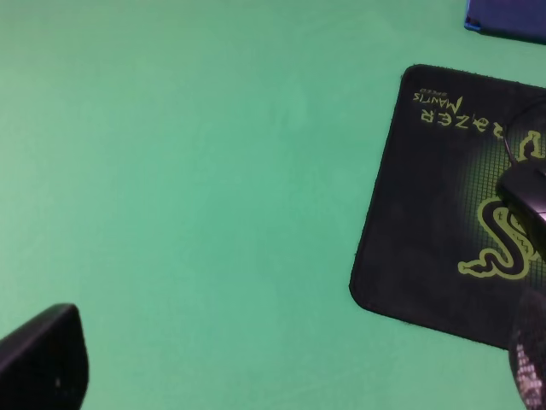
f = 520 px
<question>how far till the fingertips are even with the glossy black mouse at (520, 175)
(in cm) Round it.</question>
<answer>~29 cm</answer>
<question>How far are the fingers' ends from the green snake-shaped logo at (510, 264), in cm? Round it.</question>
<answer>~30 cm</answer>
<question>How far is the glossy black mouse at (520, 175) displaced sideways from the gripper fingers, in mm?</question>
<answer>191 mm right</answer>
